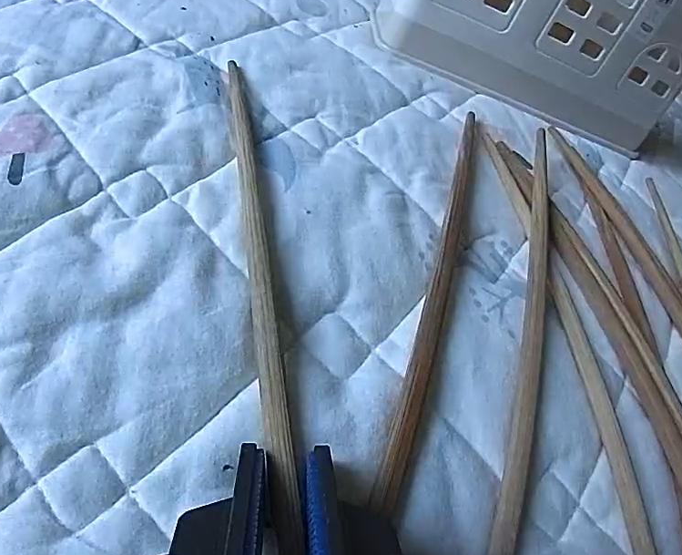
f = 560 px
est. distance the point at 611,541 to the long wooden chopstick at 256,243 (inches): 6
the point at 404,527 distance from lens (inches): 5
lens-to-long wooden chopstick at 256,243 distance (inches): 6
